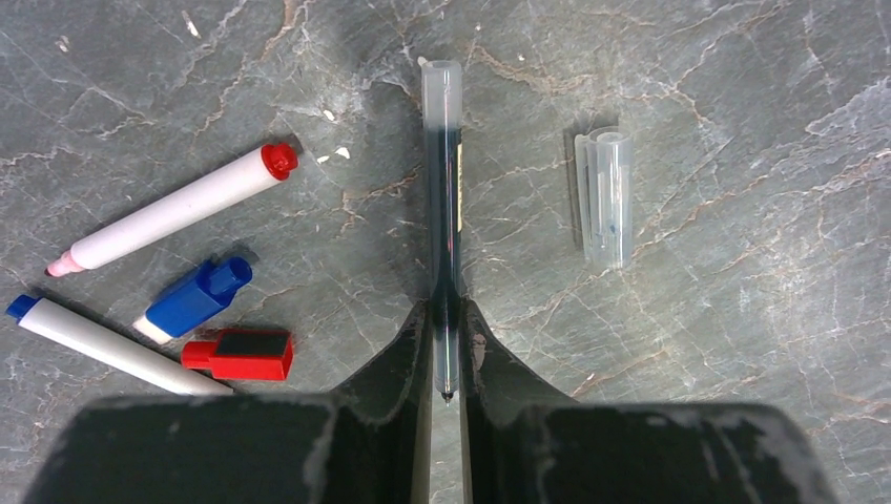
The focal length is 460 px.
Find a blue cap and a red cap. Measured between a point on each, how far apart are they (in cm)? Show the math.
Blue cap: at (199, 294), depth: about 13.1 cm
Red cap: at (280, 156), depth: about 11.4 cm
Offset across the image: about 4.7 cm
Depth offset = 13.1 - 11.4 = 1.7 cm
Straight-line distance = sqrt(offset across the image^2 + depth offset^2) = sqrt(4.7^2 + 1.7^2) = 5.0 cm
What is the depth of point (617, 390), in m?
0.18
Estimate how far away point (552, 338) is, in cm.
16.4
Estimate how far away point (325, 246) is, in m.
0.14
